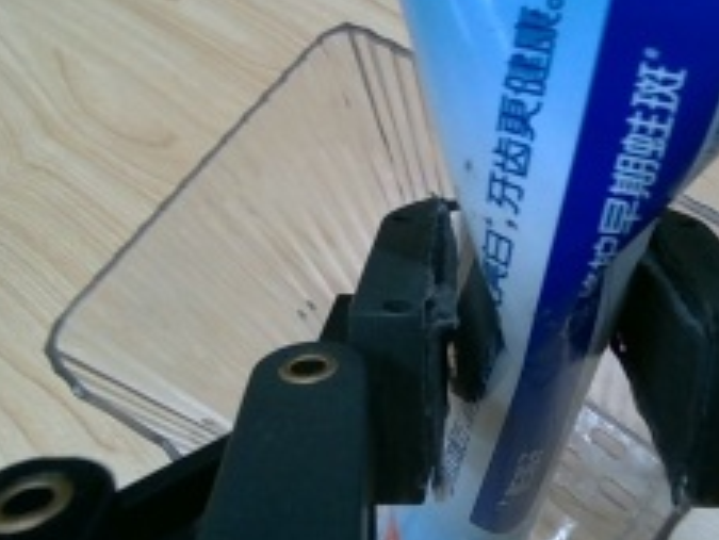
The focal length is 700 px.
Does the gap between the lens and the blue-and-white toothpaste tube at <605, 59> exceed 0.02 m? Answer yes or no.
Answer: yes
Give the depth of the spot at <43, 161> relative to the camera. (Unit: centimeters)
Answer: ~32.3 cm
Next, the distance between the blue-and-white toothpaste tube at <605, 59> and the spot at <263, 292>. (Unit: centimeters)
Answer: ~13.3 cm
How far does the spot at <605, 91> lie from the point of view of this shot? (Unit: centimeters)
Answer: ~5.7 cm
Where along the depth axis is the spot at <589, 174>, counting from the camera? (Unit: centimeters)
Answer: ~6.2 cm
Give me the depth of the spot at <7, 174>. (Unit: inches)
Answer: ~12.8 in
